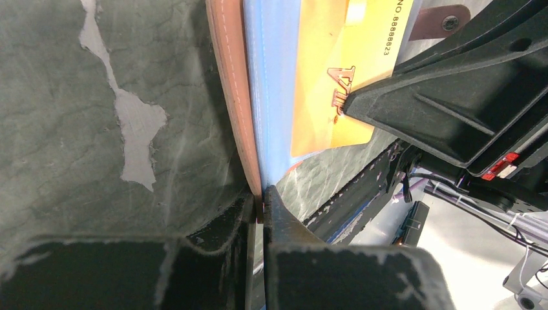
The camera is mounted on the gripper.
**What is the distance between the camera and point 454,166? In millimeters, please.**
366 millimeters

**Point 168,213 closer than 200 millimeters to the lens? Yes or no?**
yes

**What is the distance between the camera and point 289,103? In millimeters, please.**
130 millimeters

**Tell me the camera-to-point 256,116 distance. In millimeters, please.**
114 millimeters

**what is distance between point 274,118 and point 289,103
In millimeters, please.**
12 millimeters

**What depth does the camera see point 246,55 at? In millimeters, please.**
100 millimeters

